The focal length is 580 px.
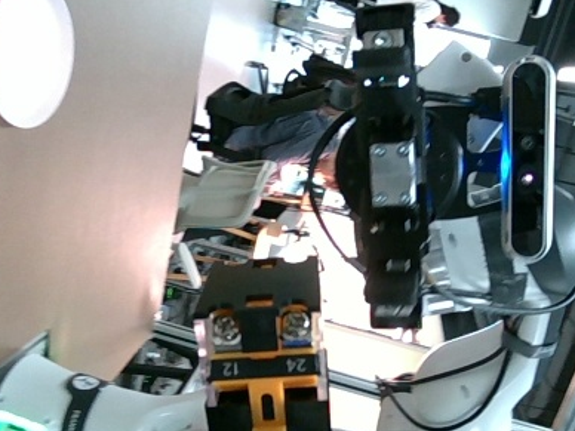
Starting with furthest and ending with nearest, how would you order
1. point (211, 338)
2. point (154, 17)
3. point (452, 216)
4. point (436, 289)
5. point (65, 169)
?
point (154, 17) → point (65, 169) → point (436, 289) → point (452, 216) → point (211, 338)

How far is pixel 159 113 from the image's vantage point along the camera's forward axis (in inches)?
49.78

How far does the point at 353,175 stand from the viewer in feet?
0.940

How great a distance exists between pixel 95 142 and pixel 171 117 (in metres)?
0.354

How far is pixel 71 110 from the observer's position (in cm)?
90.6

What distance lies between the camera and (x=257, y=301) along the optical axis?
5.28 inches

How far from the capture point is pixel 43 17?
76.0cm

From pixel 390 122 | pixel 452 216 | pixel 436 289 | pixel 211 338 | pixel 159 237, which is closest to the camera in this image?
pixel 211 338

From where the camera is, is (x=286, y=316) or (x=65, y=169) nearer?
(x=286, y=316)

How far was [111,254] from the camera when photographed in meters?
1.195

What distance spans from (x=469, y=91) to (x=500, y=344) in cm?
40.1

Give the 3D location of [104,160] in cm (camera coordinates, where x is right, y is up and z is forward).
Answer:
(-32.8, 9.7, 105.5)

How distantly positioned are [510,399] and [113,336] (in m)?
0.938

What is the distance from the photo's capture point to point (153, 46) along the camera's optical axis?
115.5 centimetres

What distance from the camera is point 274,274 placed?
0.485 ft

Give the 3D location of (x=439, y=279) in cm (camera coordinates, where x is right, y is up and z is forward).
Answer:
(8.9, -3.8, 33.2)

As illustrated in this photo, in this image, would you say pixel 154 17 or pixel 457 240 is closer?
pixel 457 240

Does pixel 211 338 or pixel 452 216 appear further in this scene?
pixel 452 216

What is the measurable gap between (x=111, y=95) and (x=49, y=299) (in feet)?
1.199

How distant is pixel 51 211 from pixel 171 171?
531mm

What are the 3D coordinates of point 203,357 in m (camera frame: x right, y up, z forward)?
(-0.019, -0.032, 0.130)

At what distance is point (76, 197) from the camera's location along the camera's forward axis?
38.85 inches

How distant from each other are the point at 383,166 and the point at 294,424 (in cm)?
15.9
